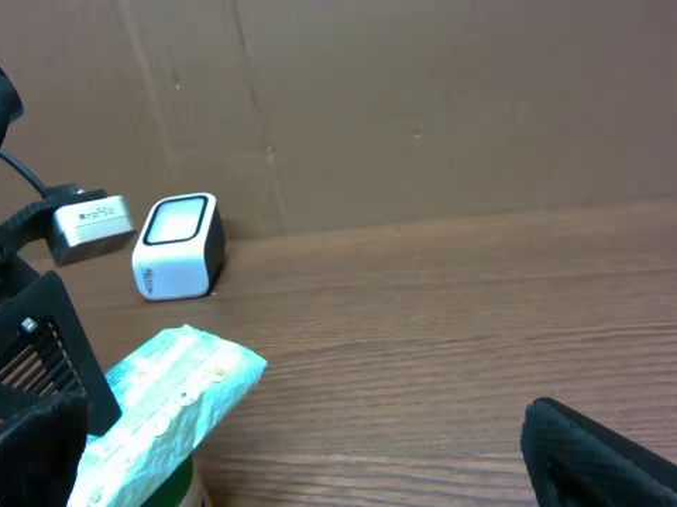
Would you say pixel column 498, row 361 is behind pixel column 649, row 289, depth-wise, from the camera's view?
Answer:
No.
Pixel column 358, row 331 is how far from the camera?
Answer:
I'd say 0.42 metres.
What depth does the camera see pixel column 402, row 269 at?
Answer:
Somewhere near 0.51 metres.
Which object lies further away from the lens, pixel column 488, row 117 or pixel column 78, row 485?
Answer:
Pixel column 488, row 117 is further.
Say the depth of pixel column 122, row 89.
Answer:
Approximately 0.58 metres.
